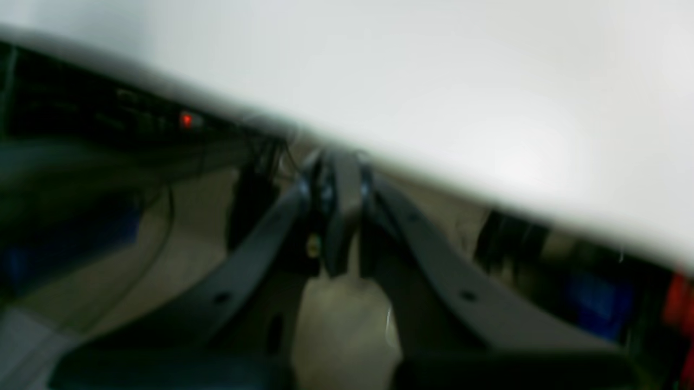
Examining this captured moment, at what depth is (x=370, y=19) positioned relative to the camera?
129 millimetres

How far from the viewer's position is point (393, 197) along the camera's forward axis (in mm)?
91

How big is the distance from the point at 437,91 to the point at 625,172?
9.8cm

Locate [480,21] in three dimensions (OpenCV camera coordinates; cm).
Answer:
(5.7, -7.4, 12.7)

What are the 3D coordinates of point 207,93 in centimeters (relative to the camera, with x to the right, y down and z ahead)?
(-6.6, -4.8, 14.0)

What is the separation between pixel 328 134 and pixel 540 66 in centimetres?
9.7

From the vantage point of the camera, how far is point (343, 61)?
133 mm

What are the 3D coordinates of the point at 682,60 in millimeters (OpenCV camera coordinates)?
(145, -59, 125)

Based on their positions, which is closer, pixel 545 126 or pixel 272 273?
pixel 272 273

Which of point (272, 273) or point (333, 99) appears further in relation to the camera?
point (333, 99)

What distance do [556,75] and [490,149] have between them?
4.0 cm

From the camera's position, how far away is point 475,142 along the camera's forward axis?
139 mm

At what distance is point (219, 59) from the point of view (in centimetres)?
13.6

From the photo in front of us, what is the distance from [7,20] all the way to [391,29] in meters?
0.18

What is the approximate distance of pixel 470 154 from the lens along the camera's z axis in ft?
0.46

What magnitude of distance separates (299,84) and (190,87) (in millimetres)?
52

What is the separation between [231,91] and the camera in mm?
140

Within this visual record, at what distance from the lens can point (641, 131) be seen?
0.13 m

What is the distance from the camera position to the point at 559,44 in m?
0.12

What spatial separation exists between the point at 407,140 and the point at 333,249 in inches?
2.78

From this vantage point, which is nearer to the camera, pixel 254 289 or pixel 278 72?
pixel 254 289
